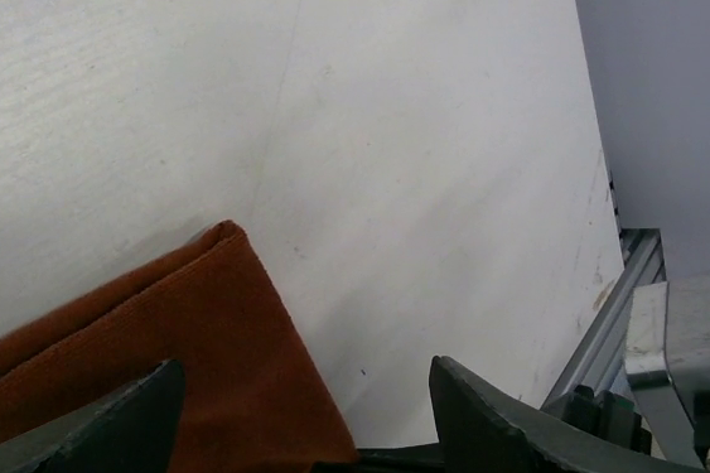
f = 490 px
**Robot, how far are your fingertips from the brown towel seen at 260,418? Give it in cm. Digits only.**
6.6

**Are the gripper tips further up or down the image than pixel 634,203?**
down

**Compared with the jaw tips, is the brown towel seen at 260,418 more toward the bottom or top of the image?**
bottom

